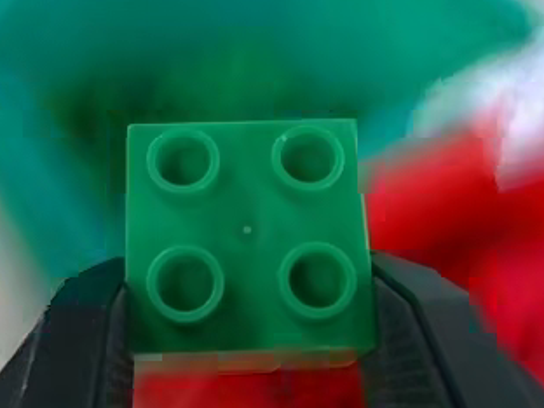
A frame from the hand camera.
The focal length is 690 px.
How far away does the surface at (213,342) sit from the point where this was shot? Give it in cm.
8.6cm
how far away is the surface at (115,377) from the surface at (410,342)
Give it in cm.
3.1cm
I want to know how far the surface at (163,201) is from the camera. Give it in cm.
9.3cm
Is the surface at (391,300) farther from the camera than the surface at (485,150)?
No
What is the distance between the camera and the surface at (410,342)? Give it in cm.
7.5cm
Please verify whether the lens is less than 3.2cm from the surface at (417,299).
No
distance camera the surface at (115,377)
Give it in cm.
7.1cm
